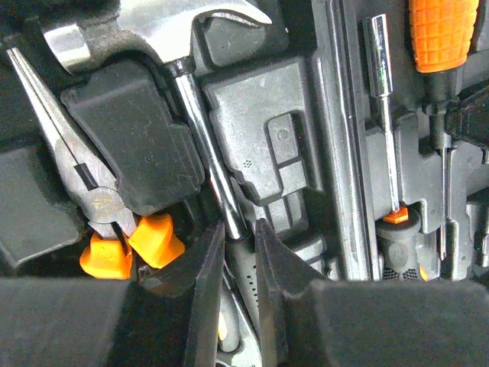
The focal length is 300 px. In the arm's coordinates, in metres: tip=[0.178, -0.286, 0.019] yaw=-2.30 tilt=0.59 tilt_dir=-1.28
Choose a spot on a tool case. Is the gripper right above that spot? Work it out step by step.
Tool case: pixel (294, 114)
Spot straight below the gripper: (238, 224)
Gap right in the picture ≈ 0.022 m
Gap up in the picture ≈ 0.055 m
Picture right, in the arm's axes = (cos(yaw), sin(yaw)) = (cos(-2.30), sin(-2.30)) = (-0.666, -0.746)
Picture up, in the arm's axes = (-sin(yaw), cos(yaw)) = (0.746, -0.666)
Move = gap right × picture right + gap up × picture up = 0.022 × (-0.666, -0.746) + 0.055 × (0.746, -0.666) = (0.026, -0.053) m
New position = tip + move = (0.178, -0.286) + (0.026, -0.053) = (0.204, -0.339) m
Distance to move = √(0.026² + (-0.053)²) = 0.059 m
Lined up (within 0.02 m)? 0.059 ≥ 0.02, so no
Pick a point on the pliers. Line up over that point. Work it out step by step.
Pliers: pixel (89, 181)
Spot straight below the gripper: (238, 224)
Gap right in the picture ≈ -0.061 m
Gap up in the picture ≈ 0.034 m
Picture right, in the arm's axes = (cos(yaw), sin(yaw)) = (cos(-2.30), sin(-2.30)) = (-0.666, -0.746)
Picture up, in the arm's axes = (-sin(yaw), cos(yaw)) = (0.746, -0.666)
Move = gap right × picture right + gap up × picture up = -0.061 × (-0.666, -0.746) + 0.034 × (0.746, -0.666) = (0.066, 0.023) m
New position = tip + move = (0.178, -0.286) + (0.066, 0.023) = (0.244, -0.263) m
Distance to move = √(0.066² + 0.023²) = 0.070 m
Already lined up (within 0.02 m)? 0.070 ≥ 0.02, so no
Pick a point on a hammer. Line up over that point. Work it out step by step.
Hammer: pixel (151, 27)
Spot straight below the gripper: (238, 224)
Gap right in the picture ≈ -0.033 m
Gap up in the picture ≈ 0.086 m
Picture right, in the arm's axes = (cos(yaw), sin(yaw)) = (cos(-2.30), sin(-2.30)) = (-0.666, -0.746)
Picture up, in the arm's axes = (-sin(yaw), cos(yaw)) = (0.746, -0.666)
Move = gap right × picture right + gap up × picture up = -0.033 × (-0.666, -0.746) + 0.086 × (0.746, -0.666) = (0.086, -0.033) m
New position = tip + move = (0.178, -0.286) + (0.086, -0.033) = (0.264, -0.319) m
Distance to move = √(0.086² + (-0.033)²) = 0.092 m
Already lined up (within 0.02 m)? 0.092 ≥ 0.02, so no
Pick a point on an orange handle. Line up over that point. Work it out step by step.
Orange handle: pixel (442, 23)
Spot straight below the gripper: (238, 224)
Gap right in the picture ≈ 0.089 m
Gap up in the picture ≈ 0.091 m
Picture right, in the arm's axes = (cos(yaw), sin(yaw)) = (cos(-2.30), sin(-2.30)) = (-0.666, -0.746)
Picture up, in the arm's axes = (-sin(yaw), cos(yaw)) = (0.746, -0.666)
Move = gap right × picture right + gap up × picture up = 0.089 × (-0.666, -0.746) + 0.091 × (0.746, -0.666) = (0.009, -0.127) m
New position = tip + move = (0.178, -0.286) + (0.009, -0.127) = (0.187, -0.413) m
Distance to move = √(0.009² + (-0.127)²) = 0.127 m
Already lined up (within 0.02 m)? 0.127 ≥ 0.02, so no
